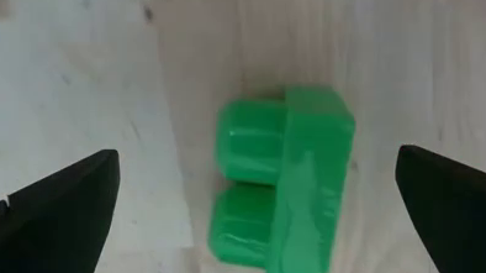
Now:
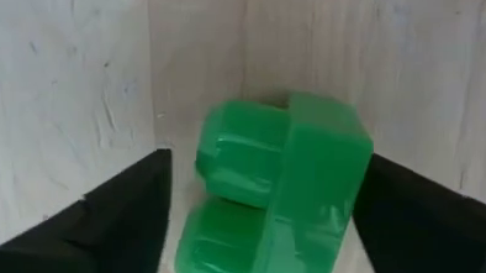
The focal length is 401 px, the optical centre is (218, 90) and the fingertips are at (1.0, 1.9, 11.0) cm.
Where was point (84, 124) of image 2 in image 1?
[113, 136]
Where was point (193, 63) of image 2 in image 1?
[199, 72]
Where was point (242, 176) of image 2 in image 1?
[253, 161]
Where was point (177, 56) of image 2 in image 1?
[185, 68]
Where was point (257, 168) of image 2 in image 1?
[265, 153]
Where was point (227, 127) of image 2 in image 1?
[235, 122]
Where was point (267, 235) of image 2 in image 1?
[279, 207]
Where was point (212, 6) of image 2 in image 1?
[210, 23]
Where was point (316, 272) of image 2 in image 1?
[325, 230]
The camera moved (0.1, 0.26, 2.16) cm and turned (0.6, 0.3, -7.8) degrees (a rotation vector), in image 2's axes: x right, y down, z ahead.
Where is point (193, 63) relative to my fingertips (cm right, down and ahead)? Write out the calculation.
Same point in image 1: (199, 72)
Lens distortion: small
With the camera's turn undone = (199, 72) rotated by (-0.6, -0.3, 7.8) degrees = (199, 74)
Parallax in y = 74 − 63 = 11 px
Pixels from centre = 74 − 90 = -16 px
Depth = (focal length × move down − pixels from centre × move ahead) ÷ parallax = (401 × 0.26 − (-16) × 2.16) ÷ 11 = (104.26 − (-34.56)) ÷ 11 = 138.82 ÷ 11 = 12.6 cm
Right of the camera = (x − centre x) × depth ÷ focal length = (193 − 218) × 12.6 ÷ 401 = -0.8 cm
Down from the camera = (y − centre y) × depth ÷ focal length = (63 − 90) × 12.6 ÷ 401 = -0.8 cm
Offset = (right, down, depth) − fingertips = (-0.8, -0.8, 12.6) − (1.0, 1.9, 11.0) = (-1.8, -2.7, 1.6) cm
Would closing now pinch that exact spot? no
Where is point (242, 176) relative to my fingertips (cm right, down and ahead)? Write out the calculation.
Same point in image 1: (253, 161)
Lens distortion: small
With the camera's turn undone = (253, 161) rotated by (-0.6, -0.3, 7.8) degrees = (241, 169)
Parallax in y = 169 − 176 = -7 px, too small to triangulate
Depth ≈ 9.3 cm
Right of the camera = (x − centre x) × depth ÷ focal length = (242 − 218) × 9.3 ÷ 401 = 0.6 cm
Down from the camera = (y − centre y) × depth ÷ focal length = (176 − 90) × 9.3 ÷ 401 = 2.0 cm
Offset = (right, down, depth) − fingertips = (0.6, 2.0, 9.3) − (1.0, 1.9, 11.0) = (-0.4, 0.1, -1.7) cm
Would closing now pinch that exact spot? yes
